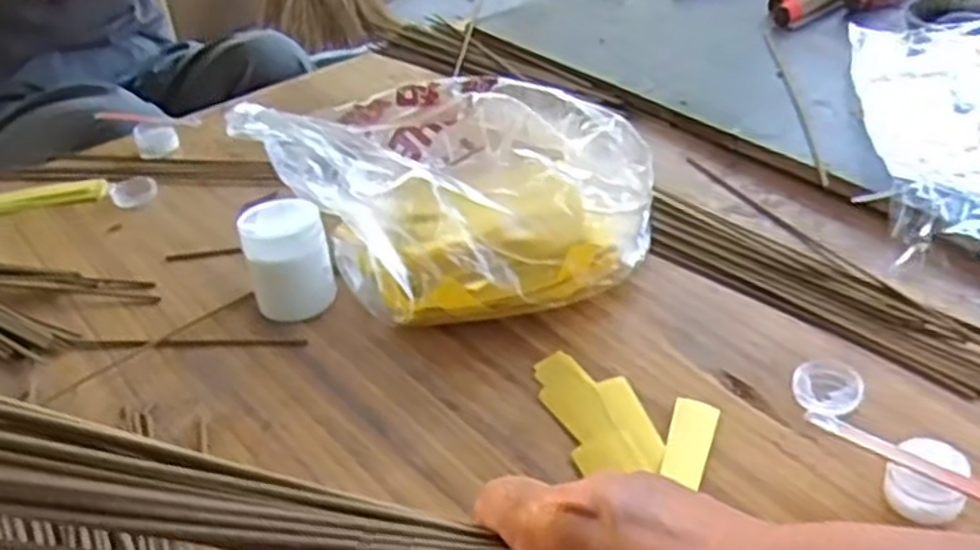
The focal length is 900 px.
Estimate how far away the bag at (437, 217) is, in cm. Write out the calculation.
Endpoints: (284, 183), (644, 140)
True span ≈ 25.5 cm
Span in the image = √((644 - 284)² + (183 - 140)²) = 363 px
Distance = focal length × true span / span in the image = 900 × 25.5 / 363 = 63.2 cm
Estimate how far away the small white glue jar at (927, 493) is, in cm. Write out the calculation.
Endpoints: (883, 476), (971, 476)
True span ≈ 4.3 cm
Span in the image = 971 - 883 = 88 px
Distance = focal length × true span / span in the image = 900 × 4.3 / 88 = 44.0 cm
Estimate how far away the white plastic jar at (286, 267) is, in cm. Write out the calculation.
Endpoints: (274, 198), (305, 320)
True span ≈ 8.6 cm
Span in the image = √((305 - 274)² + (320 - 198)²) = 126 px
Distance = focal length × true span / span in the image = 900 × 8.6 / 126 = 61.4 cm
